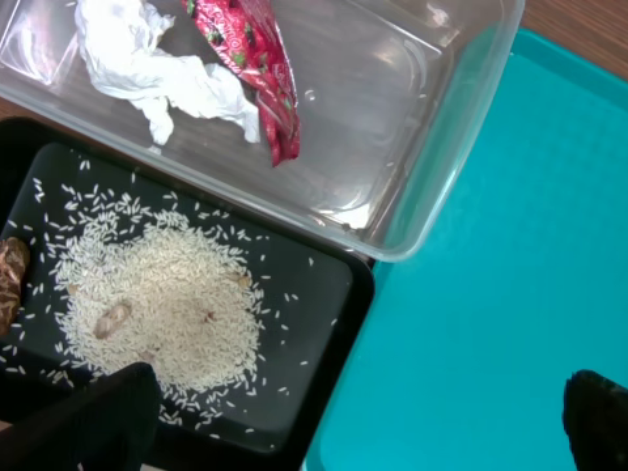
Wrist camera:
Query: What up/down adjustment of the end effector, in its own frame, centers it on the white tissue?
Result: up: 4.5 cm
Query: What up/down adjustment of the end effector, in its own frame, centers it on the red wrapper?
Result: up: 7.7 cm
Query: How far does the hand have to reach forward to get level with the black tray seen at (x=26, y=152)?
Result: 21.8 cm
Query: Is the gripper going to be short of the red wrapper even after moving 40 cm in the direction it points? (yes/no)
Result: no
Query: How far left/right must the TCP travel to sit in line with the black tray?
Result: left: 23.6 cm
